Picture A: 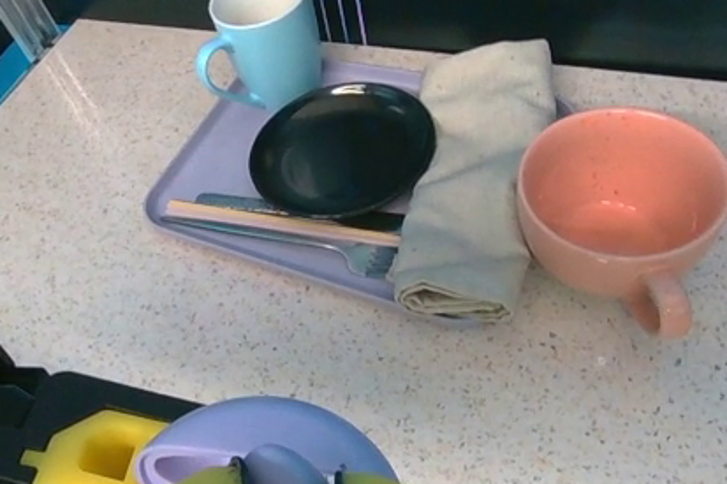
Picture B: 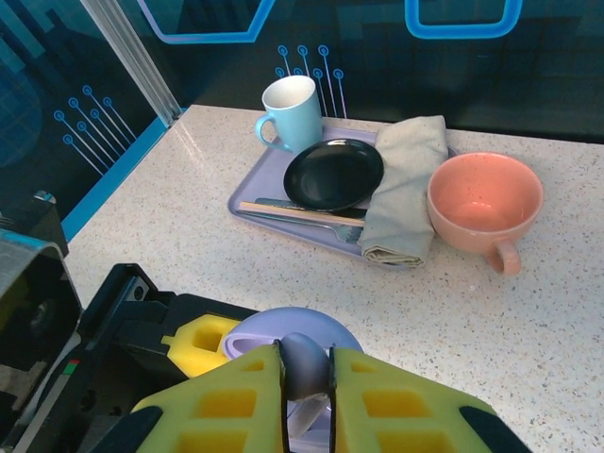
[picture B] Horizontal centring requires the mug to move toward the left.
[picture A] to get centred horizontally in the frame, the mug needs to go left.
